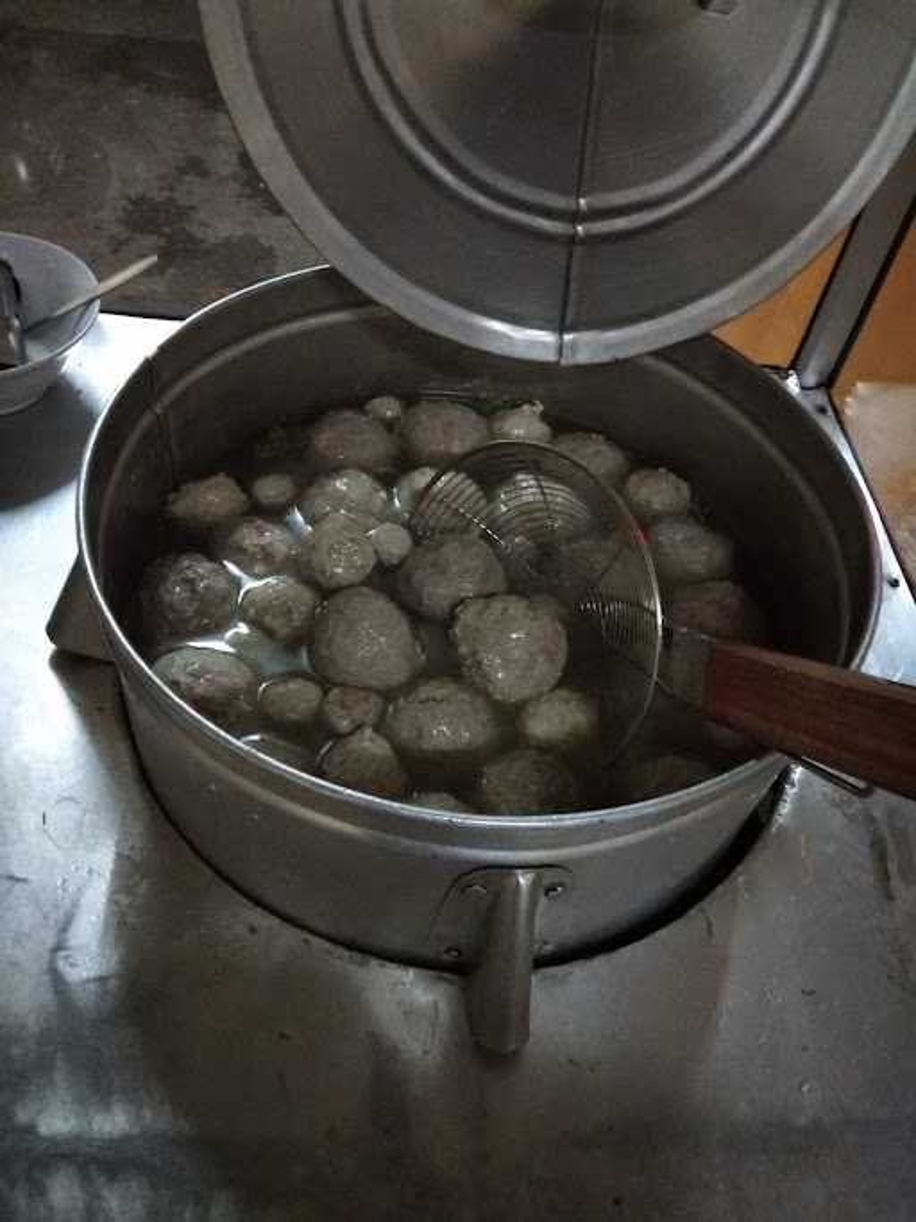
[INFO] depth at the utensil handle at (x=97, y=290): 97.7 cm
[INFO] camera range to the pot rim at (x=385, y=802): 67.3 cm
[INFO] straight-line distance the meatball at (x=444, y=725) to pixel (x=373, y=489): 17.7 cm
